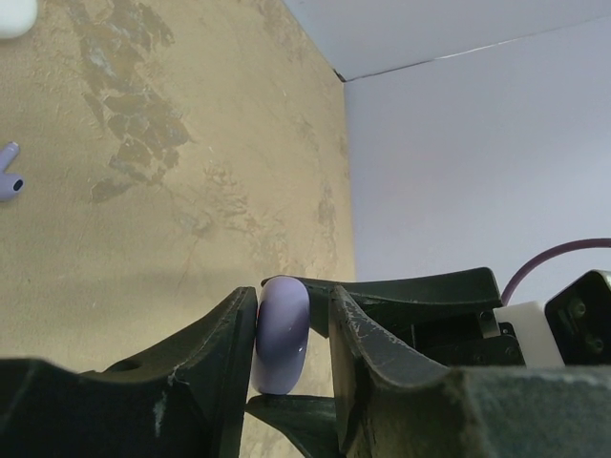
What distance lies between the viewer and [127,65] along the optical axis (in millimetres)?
272

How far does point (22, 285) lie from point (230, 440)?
6.55 inches

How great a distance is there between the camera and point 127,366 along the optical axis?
71 mm

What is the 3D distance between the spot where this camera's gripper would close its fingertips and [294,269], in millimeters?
354

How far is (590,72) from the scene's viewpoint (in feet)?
2.17

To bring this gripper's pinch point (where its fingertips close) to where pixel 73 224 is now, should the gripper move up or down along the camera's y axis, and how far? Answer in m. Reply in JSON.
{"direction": "up", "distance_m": 0.029}

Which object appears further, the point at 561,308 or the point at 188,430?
the point at 561,308

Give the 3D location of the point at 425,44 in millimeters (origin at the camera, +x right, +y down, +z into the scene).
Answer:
(224, -366, 717)

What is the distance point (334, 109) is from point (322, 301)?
60.8 cm

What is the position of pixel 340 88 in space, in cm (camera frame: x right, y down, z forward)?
(6.3, -30.1, 77.5)

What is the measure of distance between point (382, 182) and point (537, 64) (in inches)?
14.29

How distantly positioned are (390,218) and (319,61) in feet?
1.10

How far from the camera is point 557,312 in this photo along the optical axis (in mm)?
189

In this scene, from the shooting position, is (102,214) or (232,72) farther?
(232,72)

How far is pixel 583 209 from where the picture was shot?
2.110 ft

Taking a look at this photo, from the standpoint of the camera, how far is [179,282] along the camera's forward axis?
11.94 inches

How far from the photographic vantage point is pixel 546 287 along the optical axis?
0.65 meters

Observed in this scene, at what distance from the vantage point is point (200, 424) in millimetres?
69

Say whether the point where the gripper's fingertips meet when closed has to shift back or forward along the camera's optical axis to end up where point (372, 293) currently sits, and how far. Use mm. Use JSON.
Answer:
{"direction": "forward", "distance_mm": 40}

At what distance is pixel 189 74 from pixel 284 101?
0.20 metres

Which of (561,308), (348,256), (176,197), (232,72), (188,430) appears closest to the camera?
(188,430)

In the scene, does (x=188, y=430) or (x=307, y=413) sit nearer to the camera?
(x=188, y=430)

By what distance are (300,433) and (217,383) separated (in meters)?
0.09

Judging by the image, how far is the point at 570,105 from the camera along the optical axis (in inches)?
26.28

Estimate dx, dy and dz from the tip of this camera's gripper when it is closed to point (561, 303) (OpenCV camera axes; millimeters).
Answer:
(136, 11, 38)

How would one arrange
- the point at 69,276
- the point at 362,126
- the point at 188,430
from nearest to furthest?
1. the point at 188,430
2. the point at 69,276
3. the point at 362,126

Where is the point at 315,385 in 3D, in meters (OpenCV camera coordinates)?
(0.007, 0.222, 0.534)
